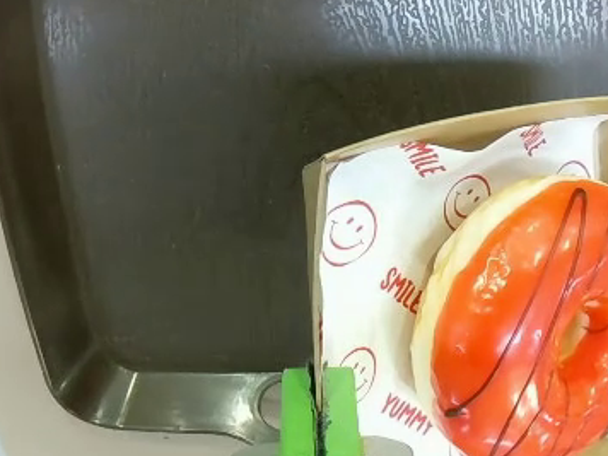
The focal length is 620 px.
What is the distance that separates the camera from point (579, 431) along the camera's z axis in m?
0.18

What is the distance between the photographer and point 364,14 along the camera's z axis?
230mm

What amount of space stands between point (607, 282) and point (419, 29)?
0.12 m

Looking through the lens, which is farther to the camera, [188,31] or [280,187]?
[280,187]

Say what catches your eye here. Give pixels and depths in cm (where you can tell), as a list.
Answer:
- glossy red donut [549, 316]: 15.9 cm
- paper-lined cardboard box [504, 122]

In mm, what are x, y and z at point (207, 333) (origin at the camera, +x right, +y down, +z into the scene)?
(-46, 50, 289)

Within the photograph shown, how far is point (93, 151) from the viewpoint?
258 mm

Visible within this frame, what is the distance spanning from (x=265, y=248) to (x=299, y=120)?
0.193 ft

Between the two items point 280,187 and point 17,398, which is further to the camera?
point 17,398

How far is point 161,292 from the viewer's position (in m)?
0.28

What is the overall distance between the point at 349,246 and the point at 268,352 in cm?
15.0

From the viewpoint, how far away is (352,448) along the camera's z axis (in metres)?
0.12

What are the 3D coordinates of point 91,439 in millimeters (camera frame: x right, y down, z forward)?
(-120, 120, 323)

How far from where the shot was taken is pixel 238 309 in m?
0.28

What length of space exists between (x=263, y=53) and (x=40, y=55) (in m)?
0.10

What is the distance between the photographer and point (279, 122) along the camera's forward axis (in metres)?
0.25

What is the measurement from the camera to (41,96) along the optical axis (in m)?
0.25

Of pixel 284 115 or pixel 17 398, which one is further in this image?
pixel 17 398
